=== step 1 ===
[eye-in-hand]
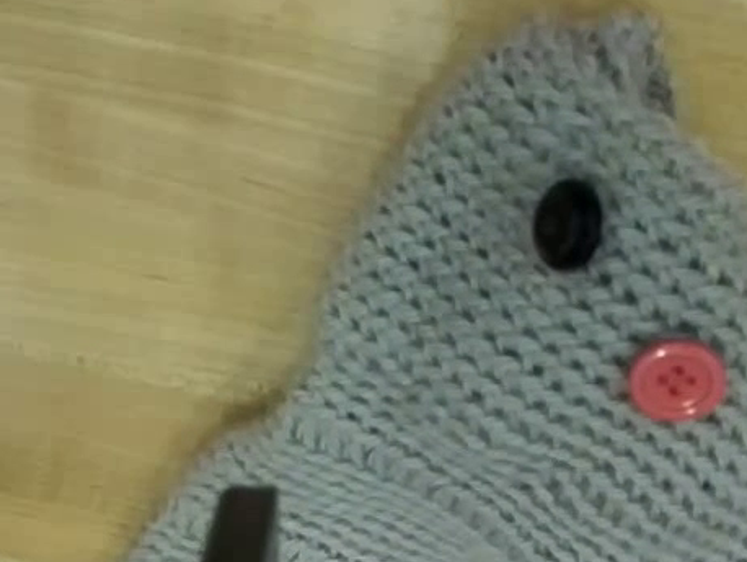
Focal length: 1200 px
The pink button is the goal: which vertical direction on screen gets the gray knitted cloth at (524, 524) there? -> Up.
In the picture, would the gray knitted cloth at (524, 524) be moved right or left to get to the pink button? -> Right.
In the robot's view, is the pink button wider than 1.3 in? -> No.
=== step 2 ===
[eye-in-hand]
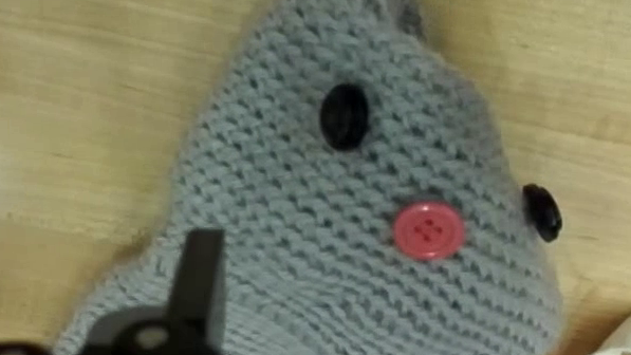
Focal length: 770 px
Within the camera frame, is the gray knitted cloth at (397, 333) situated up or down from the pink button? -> Down.
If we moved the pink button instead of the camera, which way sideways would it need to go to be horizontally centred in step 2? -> Left.
